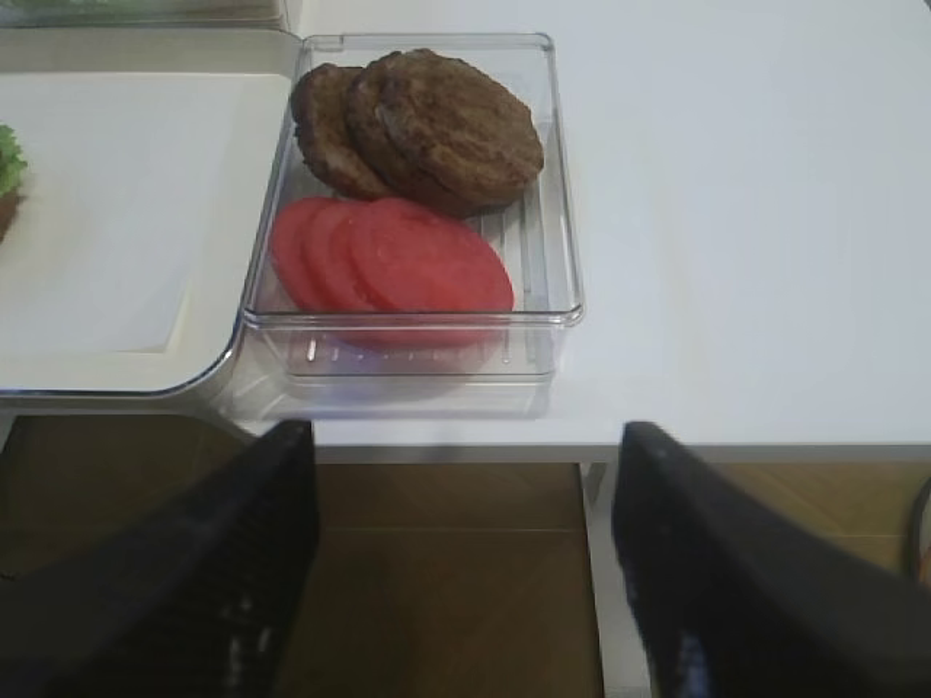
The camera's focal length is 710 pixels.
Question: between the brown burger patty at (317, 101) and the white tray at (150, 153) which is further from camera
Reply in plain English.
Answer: Farther: the white tray

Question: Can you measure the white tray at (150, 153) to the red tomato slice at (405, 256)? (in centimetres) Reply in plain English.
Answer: Estimated: 18.6 cm.

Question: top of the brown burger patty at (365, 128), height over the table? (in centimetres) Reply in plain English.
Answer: It reaches 5.9 cm.

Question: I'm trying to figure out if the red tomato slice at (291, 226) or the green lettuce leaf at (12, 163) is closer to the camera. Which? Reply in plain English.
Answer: The red tomato slice sits closer.

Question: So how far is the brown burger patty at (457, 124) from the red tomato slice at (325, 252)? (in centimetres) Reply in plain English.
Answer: 10.3 cm or so.

